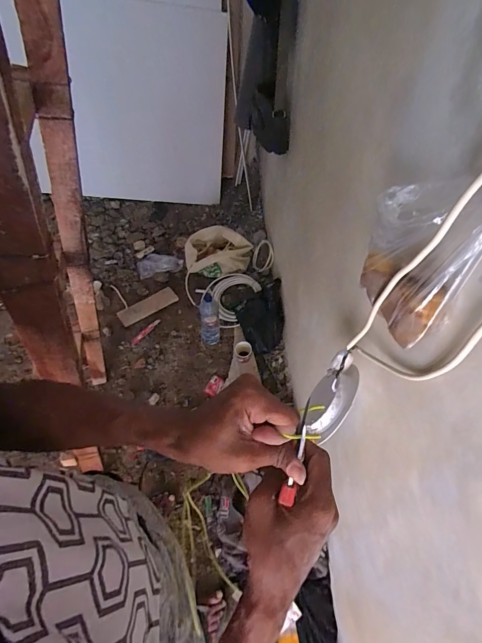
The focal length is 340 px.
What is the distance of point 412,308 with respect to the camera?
42.3 cm

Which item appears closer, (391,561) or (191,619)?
(191,619)

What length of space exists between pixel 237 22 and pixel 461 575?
1718 mm

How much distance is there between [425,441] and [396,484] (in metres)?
0.14

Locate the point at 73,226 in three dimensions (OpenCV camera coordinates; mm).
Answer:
(-385, -226, 802)

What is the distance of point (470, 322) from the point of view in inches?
15.37

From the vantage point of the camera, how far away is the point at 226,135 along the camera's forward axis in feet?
5.91

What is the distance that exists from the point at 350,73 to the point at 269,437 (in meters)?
1.13

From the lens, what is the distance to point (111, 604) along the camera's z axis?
1.070 feet

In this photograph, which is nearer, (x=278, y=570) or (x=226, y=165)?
(x=278, y=570)

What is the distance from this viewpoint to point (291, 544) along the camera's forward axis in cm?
29.7

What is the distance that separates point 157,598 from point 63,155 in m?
0.71

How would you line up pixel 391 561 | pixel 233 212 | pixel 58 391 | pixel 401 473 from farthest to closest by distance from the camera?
1. pixel 233 212
2. pixel 391 561
3. pixel 401 473
4. pixel 58 391

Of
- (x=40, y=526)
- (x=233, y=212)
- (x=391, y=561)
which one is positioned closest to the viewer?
(x=40, y=526)

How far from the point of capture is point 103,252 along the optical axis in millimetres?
1900

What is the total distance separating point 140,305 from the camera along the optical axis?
5.716 feet

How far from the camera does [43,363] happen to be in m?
0.53

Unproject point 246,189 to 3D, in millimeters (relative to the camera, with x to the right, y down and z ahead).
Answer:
(40, -826, 2048)

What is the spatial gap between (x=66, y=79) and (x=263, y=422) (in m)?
0.63

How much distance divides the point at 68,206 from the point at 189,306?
999 mm

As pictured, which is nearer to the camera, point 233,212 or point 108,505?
point 108,505

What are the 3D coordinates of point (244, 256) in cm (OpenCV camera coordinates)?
(2.5, -35.3, 178.5)

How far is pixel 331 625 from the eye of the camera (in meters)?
1.02
